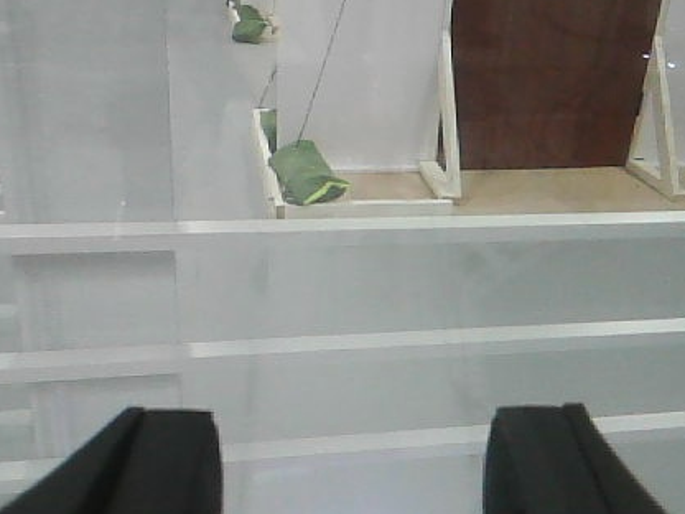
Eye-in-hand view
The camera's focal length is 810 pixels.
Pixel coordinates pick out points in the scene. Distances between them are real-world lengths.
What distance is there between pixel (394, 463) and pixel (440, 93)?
~21.7 cm

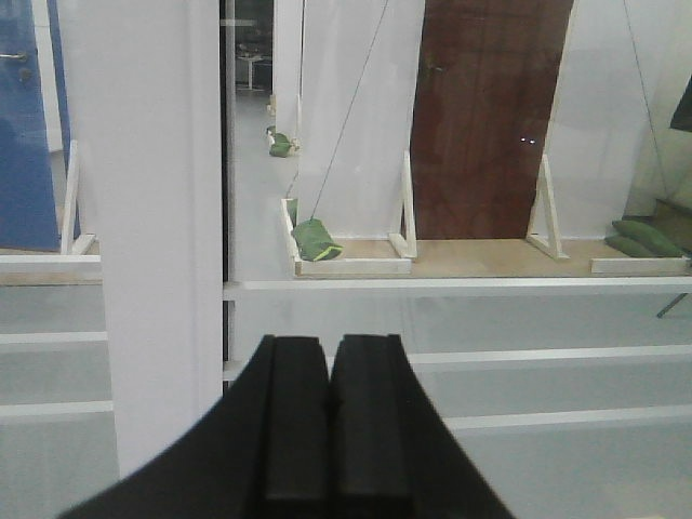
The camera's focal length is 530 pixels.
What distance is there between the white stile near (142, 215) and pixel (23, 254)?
~9.3 cm

